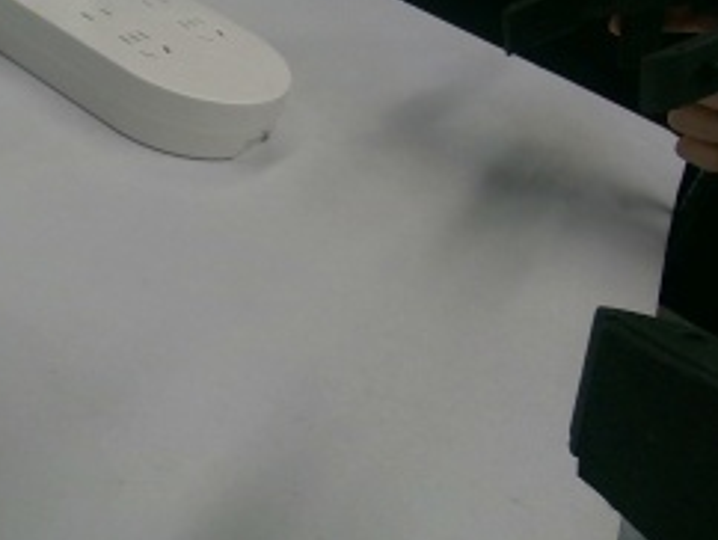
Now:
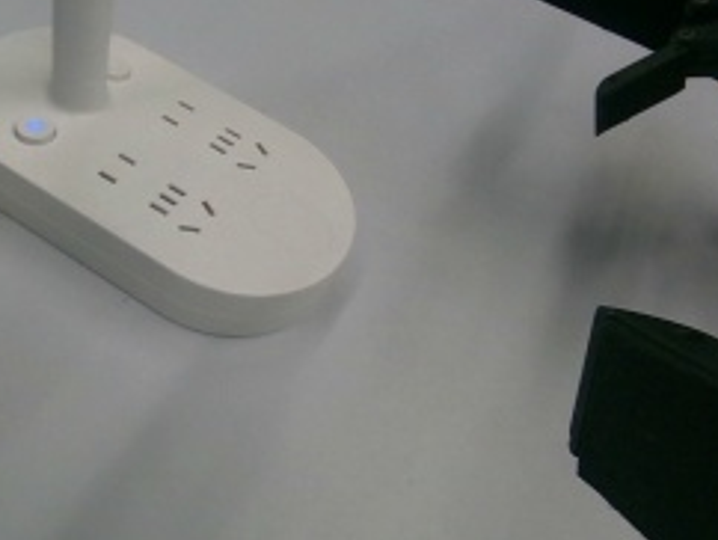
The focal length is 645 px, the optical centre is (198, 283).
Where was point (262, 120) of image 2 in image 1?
[225, 21]
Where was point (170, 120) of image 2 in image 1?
[146, 2]
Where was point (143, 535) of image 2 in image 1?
[67, 247]
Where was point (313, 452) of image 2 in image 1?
[232, 235]
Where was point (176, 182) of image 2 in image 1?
[143, 31]
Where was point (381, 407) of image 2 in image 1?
[299, 225]
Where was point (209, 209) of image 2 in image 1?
[167, 49]
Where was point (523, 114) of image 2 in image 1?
[458, 98]
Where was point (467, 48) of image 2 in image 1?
[414, 54]
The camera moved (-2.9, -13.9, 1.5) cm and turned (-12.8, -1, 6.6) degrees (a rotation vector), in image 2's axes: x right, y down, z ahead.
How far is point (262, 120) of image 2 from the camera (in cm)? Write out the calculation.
Match in image 1: (225, 21)
Lens distortion: small
Without the rotation = (225, 21) rotated by (12.8, 1, -6.6) degrees = (197, -169)
Disparity in y = -169 - 120 = -289 px
Pixels from centre = -169 - 283 = -452 px
Depth = (focal length × move down - pixels from centre × move ahead) / disparity = (645 × (-13.9) - (-452) × 1.5) / (-289) = (-8965.5 - (-678)) / (-289) = -8287.5 / (-289) = 28.7 cm
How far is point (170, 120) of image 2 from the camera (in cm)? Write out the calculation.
Match in image 1: (146, 2)
Lens distortion: small
Without the rotation = (146, 2) rotated by (12.8, 1, -6.6) degrees = (106, -182)
Disparity in y = -182 - 120 = -302 px
Pixels from centre = -182 - 283 = -465 px
Depth = (focal length × move down - pixels from centre × move ahead) / disparity = (645 × (-13.9) - (-465) × 1.5) / (-302) = (-8965.5 - (-697.5)) / (-302) = -8268 / (-302) = 27.4 cm
